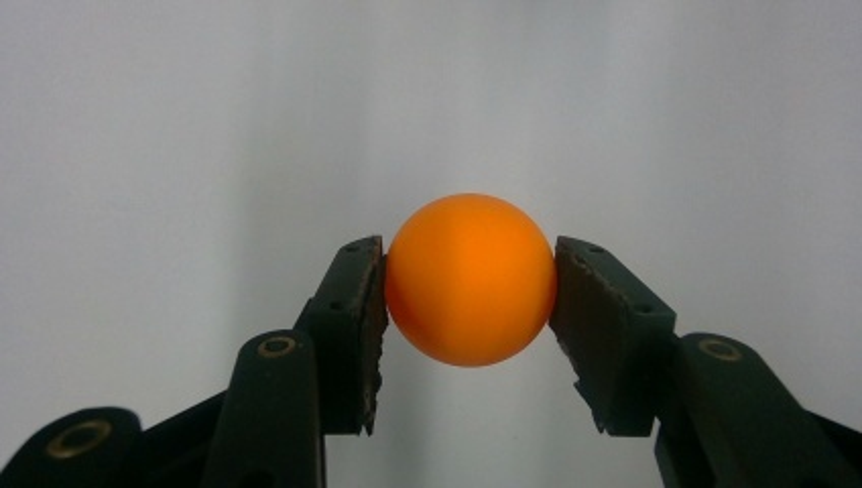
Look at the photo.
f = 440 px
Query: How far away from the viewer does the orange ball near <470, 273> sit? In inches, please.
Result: Estimated at 3.1 inches.
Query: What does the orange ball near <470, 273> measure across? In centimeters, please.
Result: Maybe 3.3 centimeters.
